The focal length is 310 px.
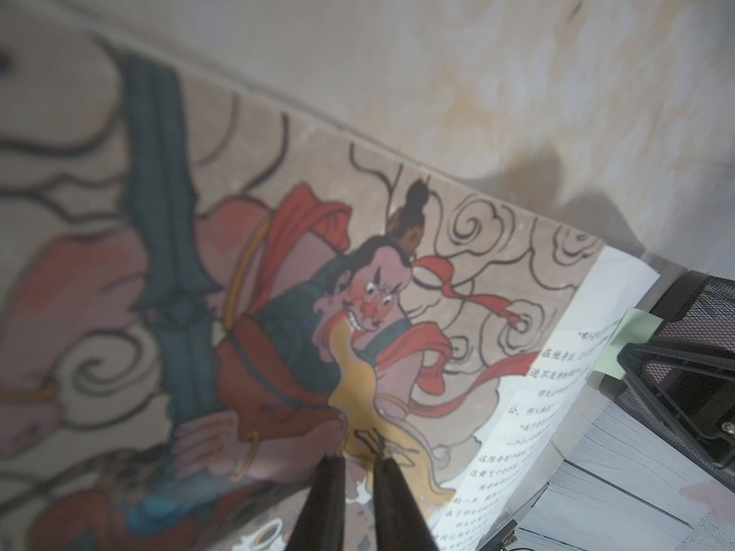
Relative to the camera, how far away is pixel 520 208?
88mm

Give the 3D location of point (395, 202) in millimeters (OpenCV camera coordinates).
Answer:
(6, -14, 64)

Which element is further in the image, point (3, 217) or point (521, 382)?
point (521, 382)

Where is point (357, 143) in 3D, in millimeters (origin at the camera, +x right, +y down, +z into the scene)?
(-2, -21, 54)

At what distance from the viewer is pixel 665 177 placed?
6.10 inches

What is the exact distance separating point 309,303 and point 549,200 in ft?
0.26

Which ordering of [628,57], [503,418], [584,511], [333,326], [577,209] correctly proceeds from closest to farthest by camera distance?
1. [333,326]
2. [628,57]
3. [577,209]
4. [503,418]
5. [584,511]

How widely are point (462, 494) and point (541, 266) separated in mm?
101

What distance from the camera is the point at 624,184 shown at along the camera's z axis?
0.415 feet

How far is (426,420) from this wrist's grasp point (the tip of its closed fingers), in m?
0.03

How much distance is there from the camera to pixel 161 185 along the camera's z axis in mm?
42

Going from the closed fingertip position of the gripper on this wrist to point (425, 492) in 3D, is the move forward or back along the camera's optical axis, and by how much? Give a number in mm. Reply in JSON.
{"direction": "forward", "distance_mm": 26}

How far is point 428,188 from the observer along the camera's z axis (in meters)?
0.07

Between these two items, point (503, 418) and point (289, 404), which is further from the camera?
point (503, 418)

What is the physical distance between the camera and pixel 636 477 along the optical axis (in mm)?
640

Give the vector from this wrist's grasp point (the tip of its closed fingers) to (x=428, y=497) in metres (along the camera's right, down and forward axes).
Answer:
(0.030, 0.030, 0.029)

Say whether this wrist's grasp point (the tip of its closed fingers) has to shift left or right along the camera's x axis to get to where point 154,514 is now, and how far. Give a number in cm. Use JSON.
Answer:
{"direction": "left", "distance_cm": 3.6}

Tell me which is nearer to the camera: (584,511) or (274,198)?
(274,198)

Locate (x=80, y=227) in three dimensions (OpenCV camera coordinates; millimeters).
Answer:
(-39, -6, 39)

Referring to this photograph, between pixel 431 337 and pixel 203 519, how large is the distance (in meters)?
0.07

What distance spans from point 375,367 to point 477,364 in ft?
0.14

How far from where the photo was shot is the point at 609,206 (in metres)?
0.13

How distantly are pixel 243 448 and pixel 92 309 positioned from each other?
4.0 cm

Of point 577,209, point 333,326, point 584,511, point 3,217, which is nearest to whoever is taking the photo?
point 3,217

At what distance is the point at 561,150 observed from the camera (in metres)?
0.09

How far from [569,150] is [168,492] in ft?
0.41

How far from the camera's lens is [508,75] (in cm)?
6.4
